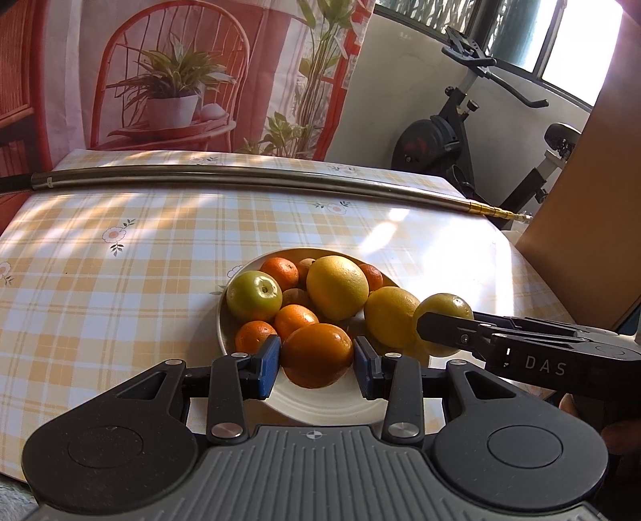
Which lies at the greater depth: the spot at pixel (297, 84) or the orange near (317, 355)?
=> The farther one is the spot at pixel (297, 84).
Give a pixel on a bowl, and its distance along the optical axis in cm.
=> (321, 405), 22.3 cm
If you measured from the camera, would the spot at pixel (264, 277) or the spot at pixel (502, 360) be closer?
=> Going with the spot at pixel (502, 360).
